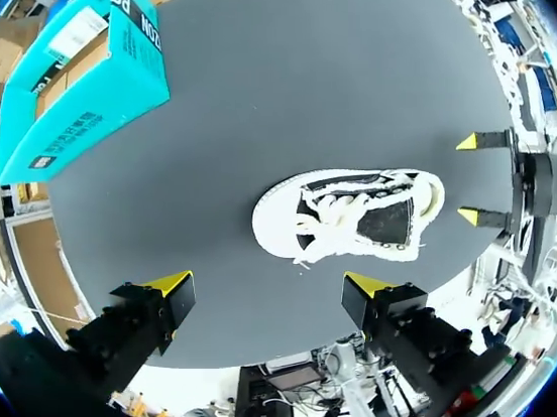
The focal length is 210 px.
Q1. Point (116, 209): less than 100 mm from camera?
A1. No.

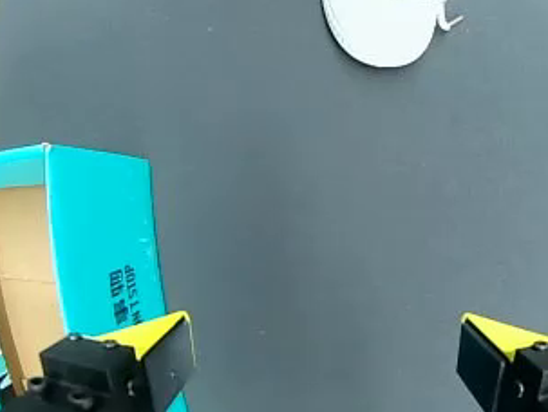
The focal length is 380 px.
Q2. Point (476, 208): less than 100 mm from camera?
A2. No.

